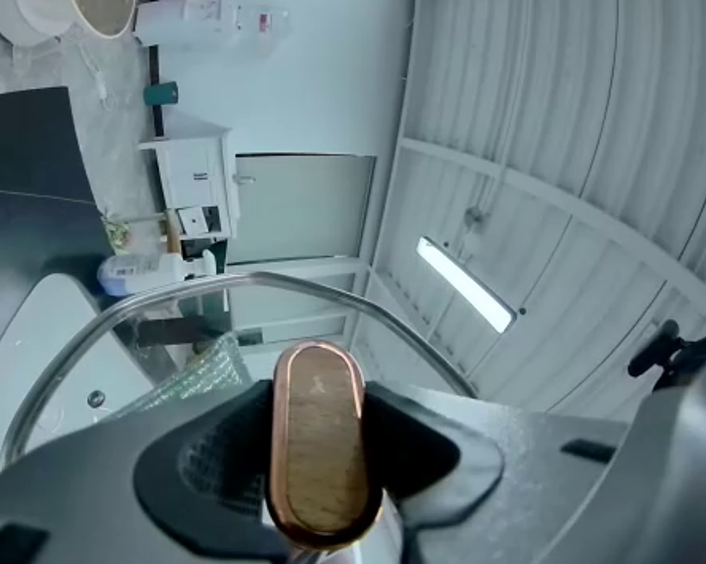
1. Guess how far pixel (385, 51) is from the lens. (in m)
about 2.05m
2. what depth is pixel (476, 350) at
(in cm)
about 229cm
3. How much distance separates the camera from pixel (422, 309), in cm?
about 309cm
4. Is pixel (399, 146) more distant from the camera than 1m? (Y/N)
Y
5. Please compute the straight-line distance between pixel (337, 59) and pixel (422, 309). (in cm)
about 310cm
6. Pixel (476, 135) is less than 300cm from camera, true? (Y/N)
Y
